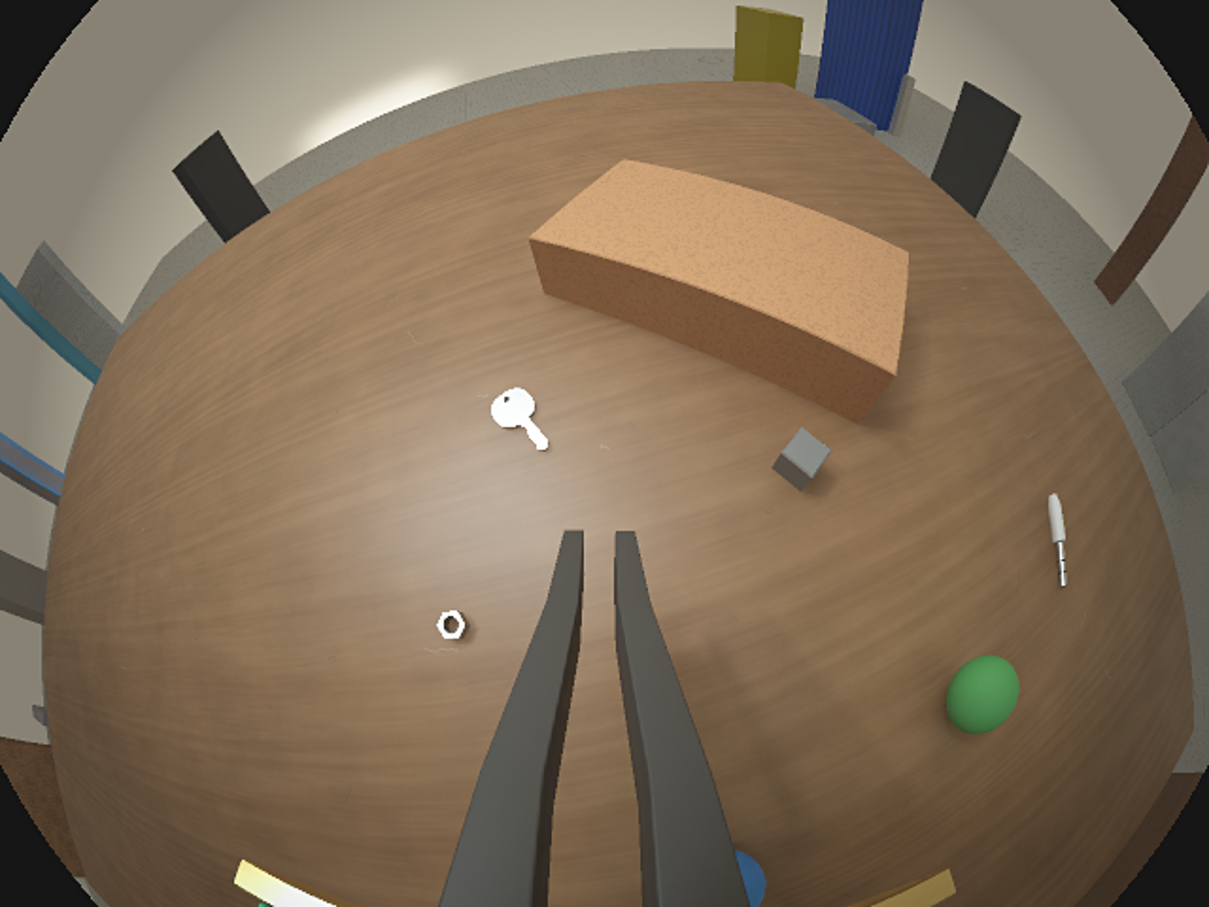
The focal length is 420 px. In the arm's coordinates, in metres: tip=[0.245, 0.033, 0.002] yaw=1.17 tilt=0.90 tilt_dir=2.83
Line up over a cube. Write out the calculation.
Cube: pixel (801, 460)
Where the gripper would land if it went straight down: (616, 585)
Gap right in the picture ~ 0.089 m
Gap up in the picture ~ 0.051 m
Picture right, in the arm's axes = (cos(yaw), sin(yaw)) = (cos(1.17), sin(1.17)) = (0.390, 0.921)
Picture up, in the arm's axes = (-sin(yaw), cos(yaw)) = (-0.921, 0.390)
Move = gap right * picture right + gap up * picture up = 0.089 * (0.390, 0.921) + 0.051 * (-0.921, 0.390) = (-0.012, 0.102) m
New position = tip + move = (0.245, 0.033) + (-0.012, 0.102) = (0.233, 0.135) m
Length of the move = sqrt((-0.012)**2 + 0.102**2) = 0.103 m
Lined up already (within 0.02 m)? 0.103 >= 0.02, so no
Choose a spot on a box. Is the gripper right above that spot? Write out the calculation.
Box: pixel (733, 278)
Where the gripper would land if it went straight down: (616, 585)
Gap right in the picture ~ 0.065 m
Gap up in the picture ~ 0.139 m
Picture right, in the arm's axes = (cos(yaw), sin(yaw)) = (cos(1.17), sin(1.17)) = (0.390, 0.921)
Picture up, in the arm's axes = (-sin(yaw), cos(yaw)) = (-0.921, 0.390)
Move = gap right * picture right + gap up * picture up = 0.065 * (0.390, 0.921) + 0.139 * (-0.921, 0.390) = (-0.103, 0.114) m
New position = tip + move = (0.245, 0.033) + (-0.103, 0.114) = (0.142, 0.147) m
Length of the move = sqrt((-0.103)**2 + 0.114**2) = 0.154 m
Lined up (within 0.02 m)? 0.154 >= 0.02, so no
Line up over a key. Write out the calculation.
Key: pixel (518, 414)
Where the gripper would land if it went straight down: (616, 585)
Gap right in the picture ~ -0.053 m
Gap up in the picture ~ 0.092 m
Picture right, in the arm's axes = (cos(yaw), sin(yaw)) = (cos(1.17), sin(1.17)) = (0.390, 0.921)
Picture up, in the arm's axes = (-sin(yaw), cos(yaw)) = (-0.921, 0.390)
Move = gap right * picture right + gap up * picture up = -0.053 * (0.390, 0.921) + 0.092 * (-0.921, 0.390) = (-0.105, -0.013) m
New position = tip + move = (0.245, 0.033) + (-0.105, -0.013) = (0.140, 0.020) m
Length of the move = sqrt((-0.105)**2 + (-0.013)**2) = 0.106 m
Lined up already (within 0.02 m)? 0.106 >= 0.02, so no
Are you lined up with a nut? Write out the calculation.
Nut: pixel (446, 626)
Where the gripper would land if it went straight down: (616, 585)
Gap right in the picture ~ -0.081 m
Gap up in the picture ~ -0.024 m
Picture right, in the arm's axes = (cos(yaw), sin(yaw)) = (cos(1.17), sin(1.17)) = (0.390, 0.921)
Picture up, in the arm's axes = (-sin(yaw), cos(yaw)) = (-0.921, 0.390)
Move = gap right * picture right + gap up * picture up = -0.081 * (0.390, 0.921) + (-0.024) * (-0.921, 0.390) = (-0.009, -0.084) m
New position = tip + move = (0.245, 0.033) + (-0.009, -0.084) = (0.236, -0.051) m
Length of the move = sqrt((-0.009)**2 + (-0.084)**2) = 0.084 m
Lined up (within 0.02 m)? 0.084 >= 0.02, so no
